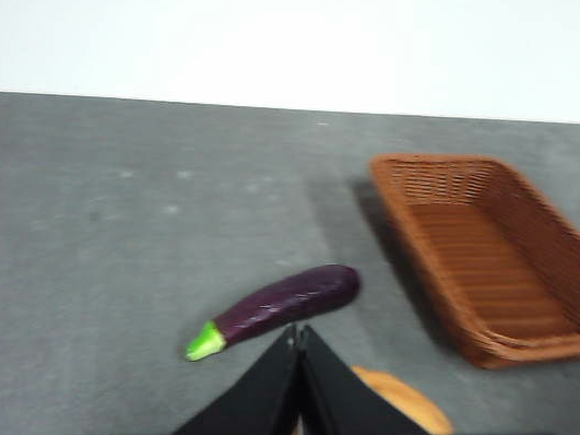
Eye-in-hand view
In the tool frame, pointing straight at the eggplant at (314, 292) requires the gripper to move down.
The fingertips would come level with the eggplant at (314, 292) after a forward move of 11 inches.
